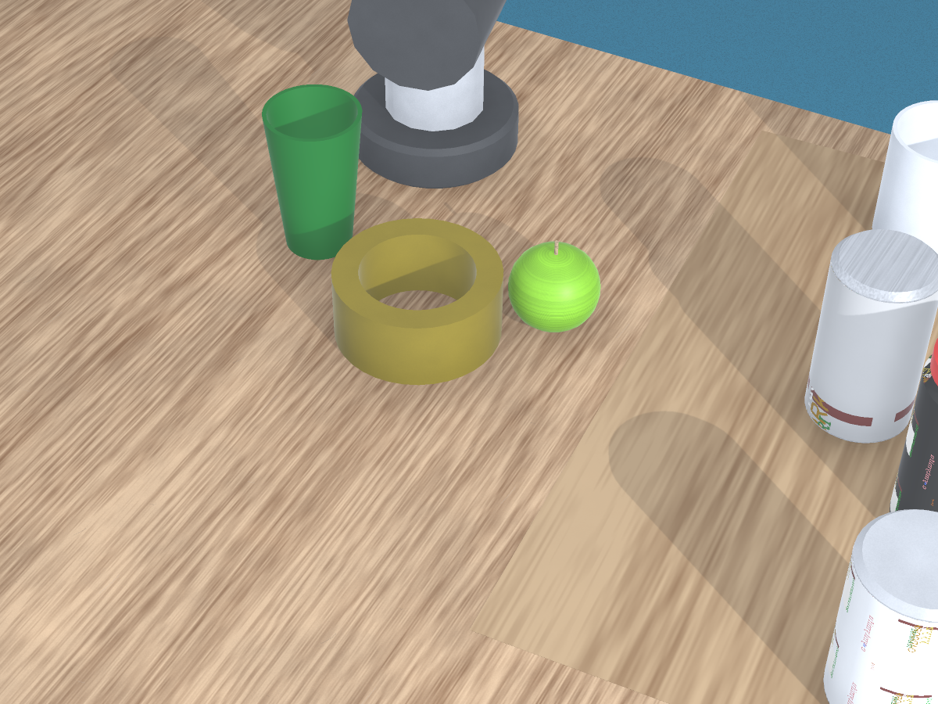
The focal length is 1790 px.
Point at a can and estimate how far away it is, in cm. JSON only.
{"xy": [872, 335], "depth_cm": 104.2}
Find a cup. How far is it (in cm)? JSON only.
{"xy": [314, 165], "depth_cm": 116.8}
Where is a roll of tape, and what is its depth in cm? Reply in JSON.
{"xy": [415, 333], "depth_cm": 111.1}
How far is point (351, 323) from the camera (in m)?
1.129
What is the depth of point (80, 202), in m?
1.277
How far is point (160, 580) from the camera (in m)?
1.018
